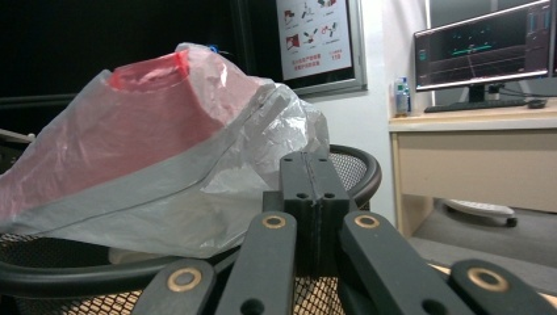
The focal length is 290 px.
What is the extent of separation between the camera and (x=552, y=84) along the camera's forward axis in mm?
1649

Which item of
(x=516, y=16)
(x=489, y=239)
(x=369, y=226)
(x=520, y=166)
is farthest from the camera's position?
(x=489, y=239)

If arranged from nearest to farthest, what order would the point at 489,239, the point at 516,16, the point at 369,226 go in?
the point at 369,226 → the point at 516,16 → the point at 489,239

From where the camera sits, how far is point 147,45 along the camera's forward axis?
4.505ft

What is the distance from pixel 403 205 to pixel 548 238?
2.385 feet

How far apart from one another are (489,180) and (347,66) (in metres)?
0.889

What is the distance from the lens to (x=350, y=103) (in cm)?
163.5

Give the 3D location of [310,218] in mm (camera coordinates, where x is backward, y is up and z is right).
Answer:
(-85, -18, 10)

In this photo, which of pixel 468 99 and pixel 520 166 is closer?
pixel 520 166

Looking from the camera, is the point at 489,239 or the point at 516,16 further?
the point at 489,239

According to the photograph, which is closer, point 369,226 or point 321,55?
point 369,226

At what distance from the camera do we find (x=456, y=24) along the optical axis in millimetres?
1558

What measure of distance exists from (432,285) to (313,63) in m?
1.777

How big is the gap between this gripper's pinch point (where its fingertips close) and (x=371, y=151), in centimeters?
160.2

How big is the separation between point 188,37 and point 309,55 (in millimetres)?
699

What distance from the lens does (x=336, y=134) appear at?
174.3cm

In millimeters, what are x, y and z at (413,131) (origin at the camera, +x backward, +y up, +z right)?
(-1455, 136, 697)

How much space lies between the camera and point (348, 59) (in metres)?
1.568

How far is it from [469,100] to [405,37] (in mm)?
534

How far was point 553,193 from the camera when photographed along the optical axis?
3.739 ft

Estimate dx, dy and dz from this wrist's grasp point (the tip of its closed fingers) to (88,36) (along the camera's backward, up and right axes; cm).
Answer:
(-108.0, 52.4, -80.3)

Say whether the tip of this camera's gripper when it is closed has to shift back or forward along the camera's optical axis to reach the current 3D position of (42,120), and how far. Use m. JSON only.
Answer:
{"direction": "forward", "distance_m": 0.970}

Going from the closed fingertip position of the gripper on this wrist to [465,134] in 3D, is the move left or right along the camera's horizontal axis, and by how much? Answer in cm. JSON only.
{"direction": "right", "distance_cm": 85.3}

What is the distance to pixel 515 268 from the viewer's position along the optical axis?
1.311 metres

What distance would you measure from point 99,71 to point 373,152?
4.650 ft

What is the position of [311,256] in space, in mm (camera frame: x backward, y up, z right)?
(-86, -30, 10)

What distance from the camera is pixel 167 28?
1441 millimetres
